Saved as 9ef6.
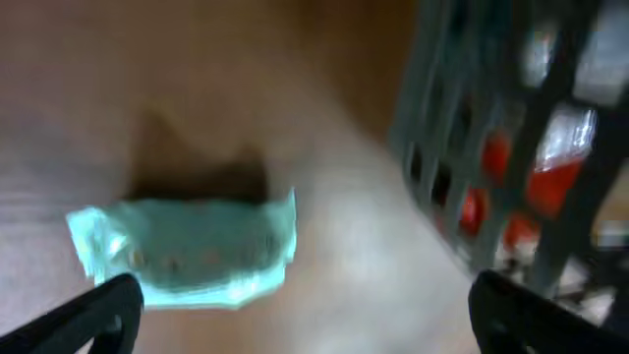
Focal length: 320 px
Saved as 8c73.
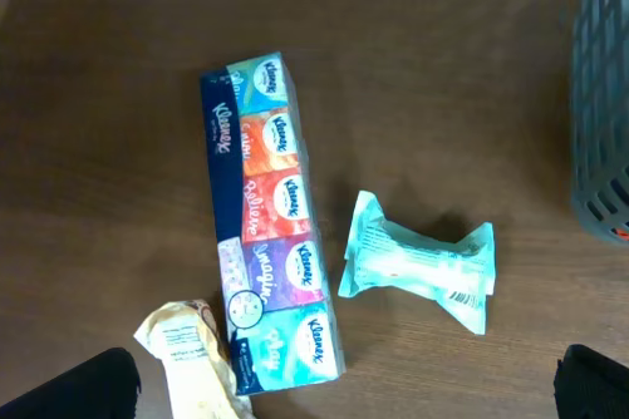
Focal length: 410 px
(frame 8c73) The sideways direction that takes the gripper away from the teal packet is left.
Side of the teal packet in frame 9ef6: left.
